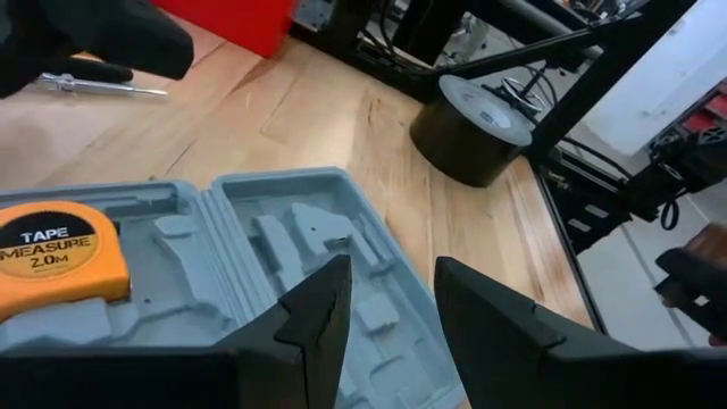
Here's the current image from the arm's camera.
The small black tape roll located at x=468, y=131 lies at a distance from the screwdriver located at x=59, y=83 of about 38 centimetres.
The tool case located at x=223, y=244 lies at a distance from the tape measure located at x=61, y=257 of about 8 centimetres.
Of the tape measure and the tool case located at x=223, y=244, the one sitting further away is the tool case.
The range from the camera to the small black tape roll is 42 centimetres.
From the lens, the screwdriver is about 28 centimetres away.
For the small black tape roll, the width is 12 centimetres.
